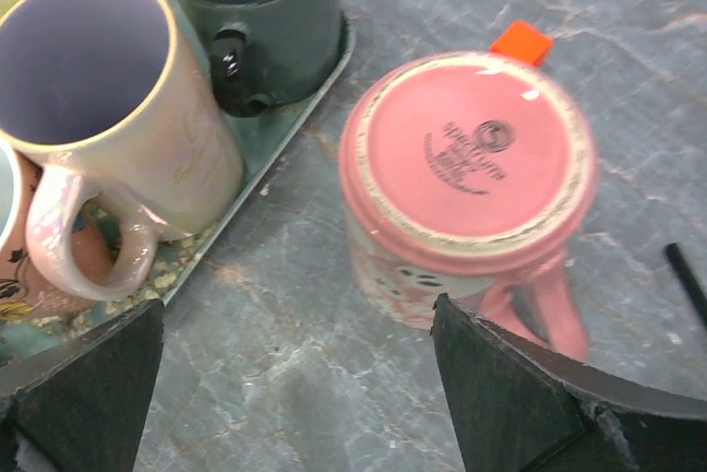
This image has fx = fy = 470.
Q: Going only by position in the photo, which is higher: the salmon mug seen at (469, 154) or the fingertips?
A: the salmon mug seen at (469, 154)
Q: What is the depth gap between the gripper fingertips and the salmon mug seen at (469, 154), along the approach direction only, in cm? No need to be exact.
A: around 4 centimeters
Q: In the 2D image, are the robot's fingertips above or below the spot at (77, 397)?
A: above
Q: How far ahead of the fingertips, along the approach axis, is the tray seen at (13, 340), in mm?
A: around 56 millimeters
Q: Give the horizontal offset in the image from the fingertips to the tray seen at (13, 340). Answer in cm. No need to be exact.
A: left: 17 centimeters
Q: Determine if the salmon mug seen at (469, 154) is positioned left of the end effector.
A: no
